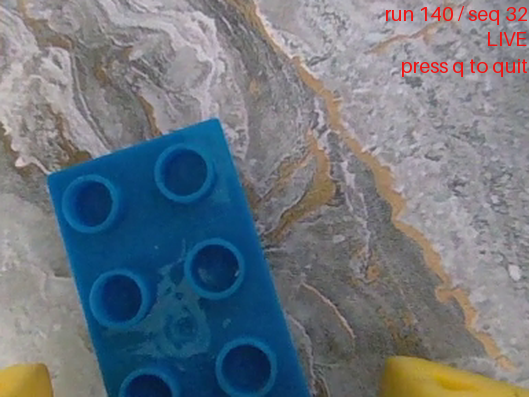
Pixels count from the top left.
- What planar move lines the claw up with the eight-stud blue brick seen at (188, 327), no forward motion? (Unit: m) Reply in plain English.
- The end effector points straight at the eight-stud blue brick seen at (188, 327) after shifting 0.005m left and 0.015m up.
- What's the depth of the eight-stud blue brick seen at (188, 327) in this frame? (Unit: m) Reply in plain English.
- The estimated depth of the eight-stud blue brick seen at (188, 327) from the camera is 0.085m.
